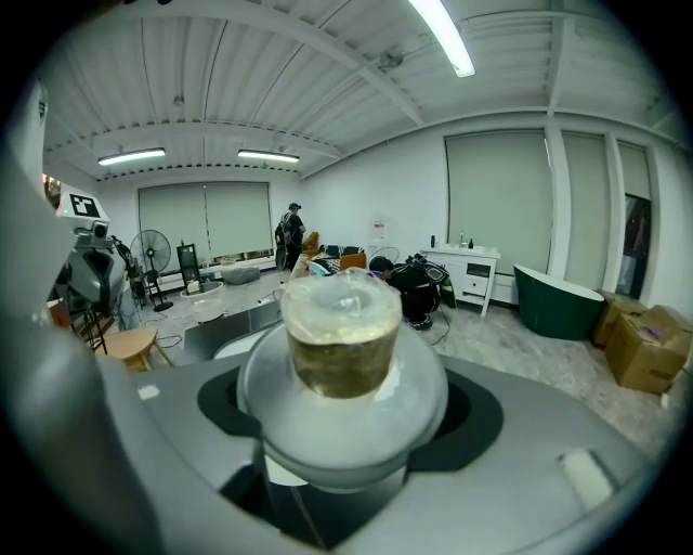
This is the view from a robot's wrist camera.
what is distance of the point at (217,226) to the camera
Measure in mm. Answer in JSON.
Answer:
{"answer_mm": 3635}
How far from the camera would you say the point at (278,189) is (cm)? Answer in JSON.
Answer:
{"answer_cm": 440.1}
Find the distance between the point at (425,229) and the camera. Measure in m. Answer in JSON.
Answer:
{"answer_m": 2.566}
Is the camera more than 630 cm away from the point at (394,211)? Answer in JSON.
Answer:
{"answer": false}
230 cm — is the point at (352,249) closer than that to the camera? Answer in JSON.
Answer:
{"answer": false}
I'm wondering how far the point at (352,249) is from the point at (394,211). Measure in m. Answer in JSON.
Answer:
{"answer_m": 1.318}
